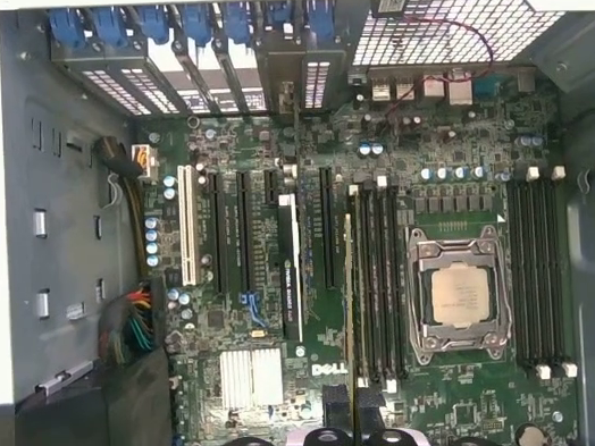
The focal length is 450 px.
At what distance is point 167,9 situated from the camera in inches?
8.76

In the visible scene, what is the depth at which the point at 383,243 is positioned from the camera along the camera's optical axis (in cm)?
33.6

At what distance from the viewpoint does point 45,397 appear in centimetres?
20.4

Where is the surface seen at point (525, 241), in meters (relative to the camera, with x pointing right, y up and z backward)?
(0.175, -0.014, -0.335)

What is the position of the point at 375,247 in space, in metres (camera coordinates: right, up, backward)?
(0.059, -0.019, -0.336)

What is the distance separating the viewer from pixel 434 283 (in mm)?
329

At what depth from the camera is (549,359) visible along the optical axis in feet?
1.073

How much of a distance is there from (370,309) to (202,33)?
216 mm

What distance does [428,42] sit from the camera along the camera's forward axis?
274 mm

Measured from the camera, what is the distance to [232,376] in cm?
32.4

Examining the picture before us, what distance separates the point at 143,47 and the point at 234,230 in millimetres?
145

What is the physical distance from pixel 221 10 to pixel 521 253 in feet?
0.885

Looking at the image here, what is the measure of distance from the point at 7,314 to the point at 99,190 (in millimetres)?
110

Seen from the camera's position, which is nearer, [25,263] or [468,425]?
[25,263]

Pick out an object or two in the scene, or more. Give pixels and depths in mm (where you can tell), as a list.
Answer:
- ram (348,296)
- CPU socket (460,295): 328 mm

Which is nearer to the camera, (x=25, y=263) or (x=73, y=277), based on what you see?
(x=25, y=263)

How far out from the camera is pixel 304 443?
0.108 meters

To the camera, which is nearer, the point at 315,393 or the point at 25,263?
the point at 25,263
